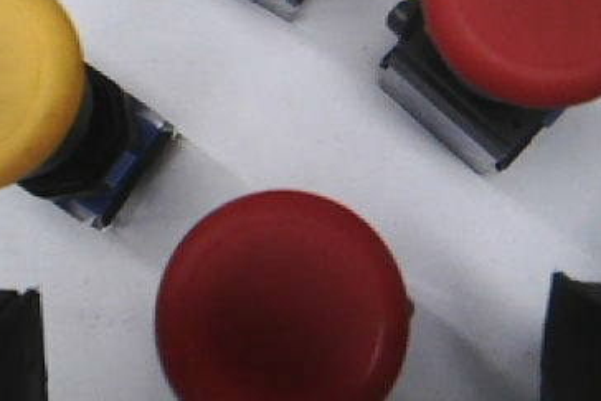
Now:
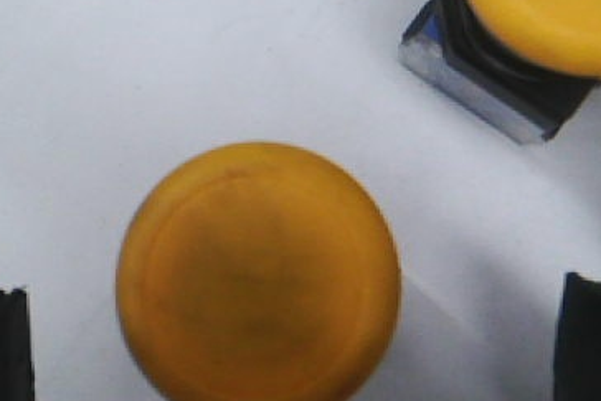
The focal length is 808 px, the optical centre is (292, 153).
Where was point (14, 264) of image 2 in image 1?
out of view
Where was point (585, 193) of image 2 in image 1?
[346, 59]
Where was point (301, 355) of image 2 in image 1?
out of view
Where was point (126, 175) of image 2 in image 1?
out of view
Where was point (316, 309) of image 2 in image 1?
[3, 85]
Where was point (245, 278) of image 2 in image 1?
out of view
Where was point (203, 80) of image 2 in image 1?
out of view
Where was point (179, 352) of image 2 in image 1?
out of view
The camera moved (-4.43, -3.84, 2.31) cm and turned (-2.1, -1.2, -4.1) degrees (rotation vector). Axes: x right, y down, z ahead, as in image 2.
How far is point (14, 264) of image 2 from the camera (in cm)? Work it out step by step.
Match in image 1: out of view, so can't triangulate
Estimated depth ≈ 18.3 cm
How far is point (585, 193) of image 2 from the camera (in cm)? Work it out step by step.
Match in image 1: (346, 59)
Lens distortion: small
Without the rotation = (346, 59) rotated by (2.1, 1.2, 4.1) degrees = (371, 33)
Parallax in x = 371 - 585 = -214 px
Pixels from centre = 371 - 292 = 79 px
Depth = (focal length · move right - pixels from centre · move ahead) / parallax = (808 · (-4.43) - 79 · 2.31) / (-214) = (-3579.44 - 182.49) / (-214) = -3761.93 / (-214) = 17.6 cm
